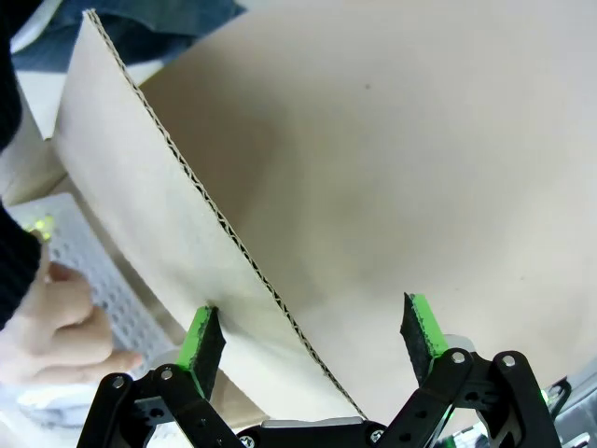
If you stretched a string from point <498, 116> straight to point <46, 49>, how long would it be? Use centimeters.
approx 42.4 cm
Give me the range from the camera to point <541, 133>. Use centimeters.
Close to 24.5 cm.
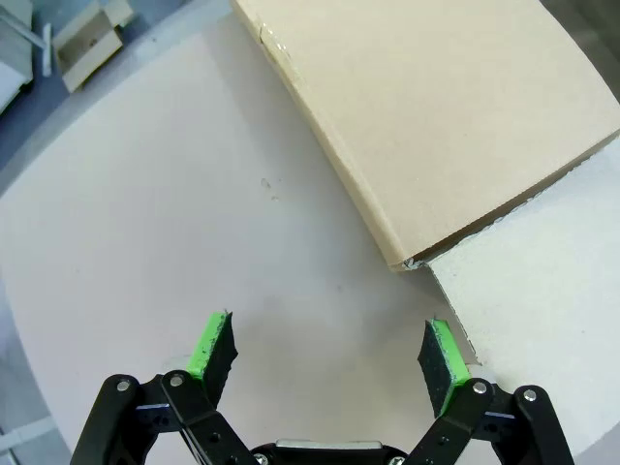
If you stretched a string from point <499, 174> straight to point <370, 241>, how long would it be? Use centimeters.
approx 12.4 cm
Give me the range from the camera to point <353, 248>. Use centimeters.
Close to 24.0 cm.
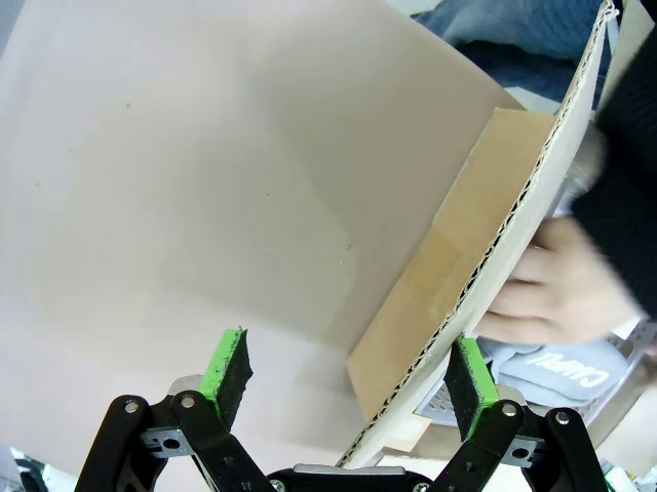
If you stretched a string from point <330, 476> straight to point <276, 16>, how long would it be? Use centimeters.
approx 25.1 cm
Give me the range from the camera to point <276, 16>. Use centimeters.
Close to 21.2 cm.
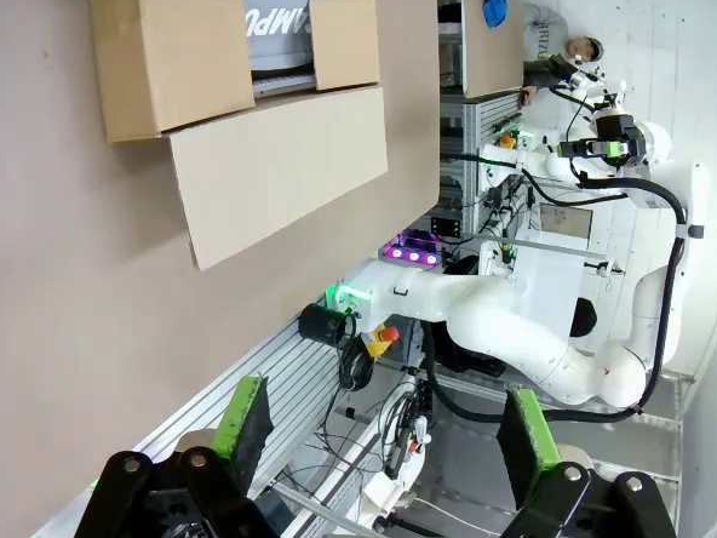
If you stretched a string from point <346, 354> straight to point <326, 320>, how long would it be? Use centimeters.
approx 20.8 cm
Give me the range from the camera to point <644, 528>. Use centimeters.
Close to 6.9 cm.
